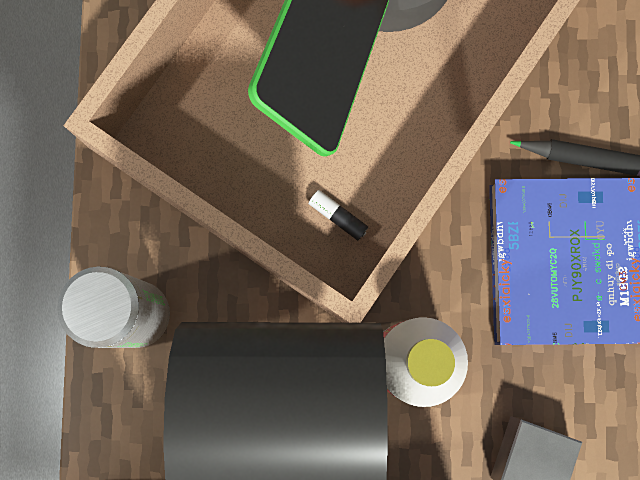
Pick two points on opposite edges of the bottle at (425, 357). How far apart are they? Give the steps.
Physical span ≈ 5.9 cm
Edges: (423, 317), (429, 405)
Span in pixels = √((429 − 423)² + (405 − 317)²) = 88 px
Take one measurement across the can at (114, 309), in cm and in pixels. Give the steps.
Physical span ≈ 5.0 cm
Edges: (114, 270), (114, 347)
Span in pixels = 347 − 270 = 77 px
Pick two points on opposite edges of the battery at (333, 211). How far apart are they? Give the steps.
Physical span ≈ 5.1 cm
Edges: (312, 196), (364, 235)
Span in pixels = √((364 − 312)² + (235 − 196)²) = 65 px
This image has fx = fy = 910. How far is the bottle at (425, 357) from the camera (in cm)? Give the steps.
Depth = focal length × physical span / span in pixels = 910 × 5.9 / 88 = 61.0 cm
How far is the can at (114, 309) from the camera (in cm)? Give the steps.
Depth = focal length × physical span / span in pixels = 910 × 5.0 / 77 = 59.1 cm
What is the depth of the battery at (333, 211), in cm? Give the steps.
Depth = focal length × physical span / span in pixels = 910 × 5.1 / 65 = 71.4 cm
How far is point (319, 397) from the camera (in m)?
0.440
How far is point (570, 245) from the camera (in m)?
0.708
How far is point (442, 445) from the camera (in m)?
0.714
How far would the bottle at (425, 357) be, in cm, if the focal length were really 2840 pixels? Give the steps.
Depth = focal length × physical span / span in pixels = 2840 × 5.9 / 88 = 190.4 cm
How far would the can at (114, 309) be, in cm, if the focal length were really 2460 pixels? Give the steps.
Depth = focal length × physical span / span in pixels = 2460 × 5.0 / 77 = 159.7 cm
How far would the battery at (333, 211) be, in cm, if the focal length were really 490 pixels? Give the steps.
Depth = focal length × physical span / span in pixels = 490 × 5.1 / 65 = 38.4 cm
